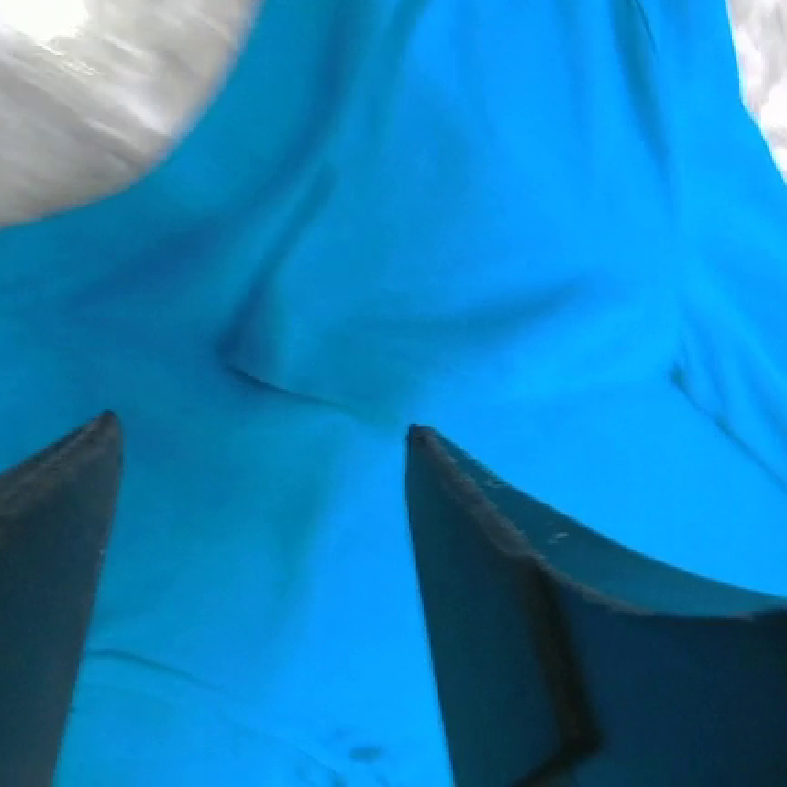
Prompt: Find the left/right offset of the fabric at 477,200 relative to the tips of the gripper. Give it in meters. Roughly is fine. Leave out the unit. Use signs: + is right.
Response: +0.07

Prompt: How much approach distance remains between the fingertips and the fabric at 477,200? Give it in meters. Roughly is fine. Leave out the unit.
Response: 0.10

